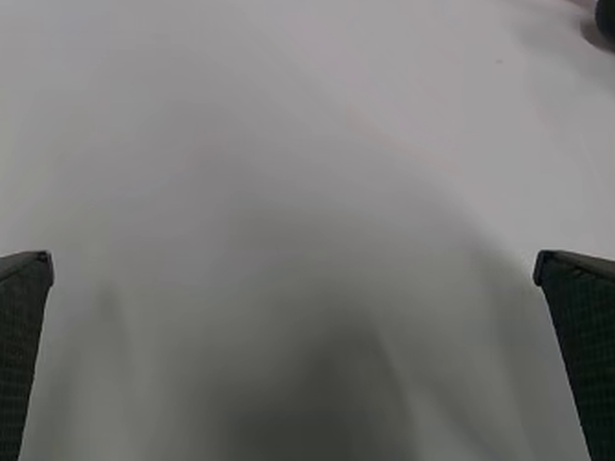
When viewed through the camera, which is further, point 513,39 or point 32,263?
point 513,39

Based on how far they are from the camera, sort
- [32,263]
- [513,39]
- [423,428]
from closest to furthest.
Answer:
[32,263], [423,428], [513,39]

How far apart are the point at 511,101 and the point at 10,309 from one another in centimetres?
11.7

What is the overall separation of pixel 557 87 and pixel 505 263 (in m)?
0.050

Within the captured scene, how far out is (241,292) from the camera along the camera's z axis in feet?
0.441

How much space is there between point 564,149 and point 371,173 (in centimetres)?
4.0

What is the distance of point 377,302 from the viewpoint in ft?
0.438

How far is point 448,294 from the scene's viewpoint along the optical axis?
135 millimetres

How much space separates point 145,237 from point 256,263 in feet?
0.075

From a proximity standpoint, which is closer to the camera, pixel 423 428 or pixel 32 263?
pixel 32 263

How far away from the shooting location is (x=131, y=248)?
5.48 inches

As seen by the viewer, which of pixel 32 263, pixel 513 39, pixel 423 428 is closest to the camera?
pixel 32 263

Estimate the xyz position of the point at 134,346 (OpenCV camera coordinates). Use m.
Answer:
(-0.031, 0.021, 0.128)

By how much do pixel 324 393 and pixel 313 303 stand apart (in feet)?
0.054

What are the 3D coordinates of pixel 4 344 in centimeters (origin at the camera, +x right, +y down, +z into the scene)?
(-3.6, 1.3, 8.2)

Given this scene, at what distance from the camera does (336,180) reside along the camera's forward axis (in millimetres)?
149

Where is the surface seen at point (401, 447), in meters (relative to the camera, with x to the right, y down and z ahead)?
(0.015, 0.035, 0.119)

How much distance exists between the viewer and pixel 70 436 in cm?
11.9

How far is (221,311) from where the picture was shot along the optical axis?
132mm

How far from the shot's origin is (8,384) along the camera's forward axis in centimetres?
8.2

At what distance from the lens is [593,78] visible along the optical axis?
6.56 inches
